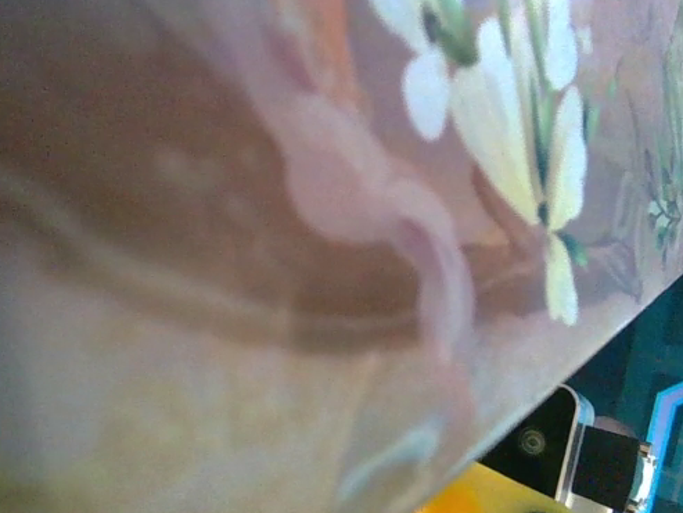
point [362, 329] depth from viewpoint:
6.3 cm
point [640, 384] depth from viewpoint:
57.5 cm
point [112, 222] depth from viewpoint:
4.6 cm
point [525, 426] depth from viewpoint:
18.3 cm
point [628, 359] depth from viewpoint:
58.0 cm
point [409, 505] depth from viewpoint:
6.7 cm
